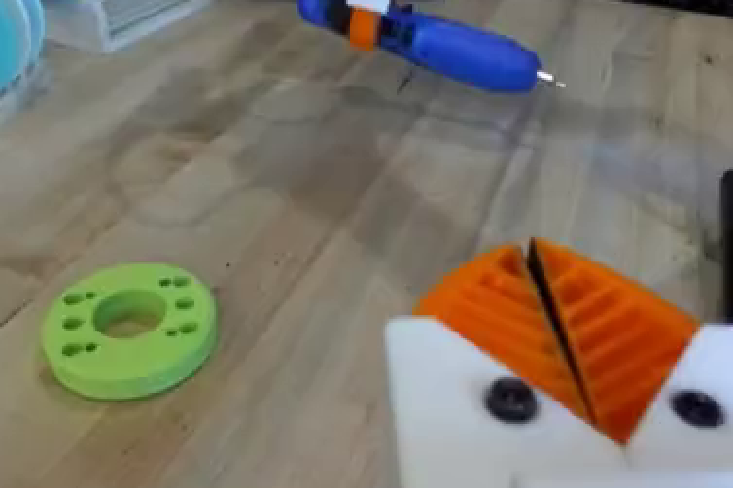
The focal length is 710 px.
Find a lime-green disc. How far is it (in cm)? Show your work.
Location: (146, 302)
Endpoints: (43, 332), (214, 332)
Span in the image = 214 - 43 = 171 px
Physical span ≈ 8.8 cm
Depth = focal length · physical span / span in the image = 710 · 8.8 / 171 = 36.5 cm
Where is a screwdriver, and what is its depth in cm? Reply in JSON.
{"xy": [450, 47], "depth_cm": 54.8}
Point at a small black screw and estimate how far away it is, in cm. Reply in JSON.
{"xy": [510, 395], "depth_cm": 11.6}
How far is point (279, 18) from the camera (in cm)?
79.9
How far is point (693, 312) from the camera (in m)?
0.431
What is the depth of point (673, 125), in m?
0.624
